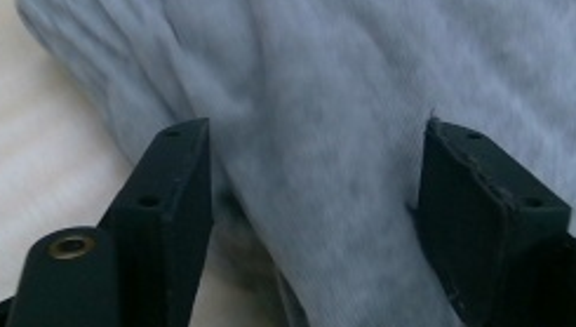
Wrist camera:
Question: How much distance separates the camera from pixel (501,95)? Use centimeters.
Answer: 17.0

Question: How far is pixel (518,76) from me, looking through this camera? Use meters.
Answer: 0.175

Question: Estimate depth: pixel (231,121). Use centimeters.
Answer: 12.9

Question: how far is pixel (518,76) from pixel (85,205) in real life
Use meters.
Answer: 0.145

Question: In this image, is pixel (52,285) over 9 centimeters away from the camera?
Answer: No.

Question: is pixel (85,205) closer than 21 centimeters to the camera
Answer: Yes.

